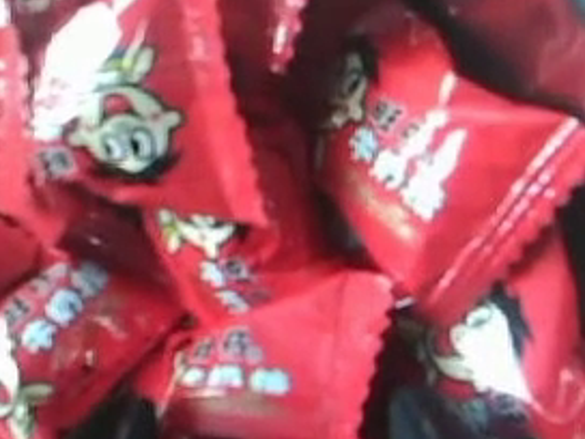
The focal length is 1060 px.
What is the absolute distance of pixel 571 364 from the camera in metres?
0.125

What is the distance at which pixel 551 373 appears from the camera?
0.124m

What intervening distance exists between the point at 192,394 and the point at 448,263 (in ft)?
0.107

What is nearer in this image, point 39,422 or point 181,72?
point 181,72

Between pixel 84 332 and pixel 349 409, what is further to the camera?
pixel 84 332

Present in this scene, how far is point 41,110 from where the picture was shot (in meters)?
0.121

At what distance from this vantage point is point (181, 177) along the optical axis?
0.122 meters

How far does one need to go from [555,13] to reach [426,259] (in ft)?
0.104

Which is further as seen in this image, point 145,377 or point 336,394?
point 145,377

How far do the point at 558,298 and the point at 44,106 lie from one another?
64mm

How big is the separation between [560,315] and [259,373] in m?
0.036

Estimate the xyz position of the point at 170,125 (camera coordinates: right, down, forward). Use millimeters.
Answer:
(-14, -11, 120)

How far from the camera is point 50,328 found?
13.7 centimetres

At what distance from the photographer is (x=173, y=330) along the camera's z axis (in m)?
0.144

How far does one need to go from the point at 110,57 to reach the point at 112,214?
2.9 centimetres

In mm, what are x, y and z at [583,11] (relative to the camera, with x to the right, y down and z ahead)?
(28, -20, 102)

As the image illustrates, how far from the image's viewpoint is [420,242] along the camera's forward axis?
0.122 m

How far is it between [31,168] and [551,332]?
6.4cm

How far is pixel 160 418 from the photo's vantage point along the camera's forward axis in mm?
120

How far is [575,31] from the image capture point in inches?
4.17

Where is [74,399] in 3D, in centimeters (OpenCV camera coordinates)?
(-2.9, 2.4, 14.1)
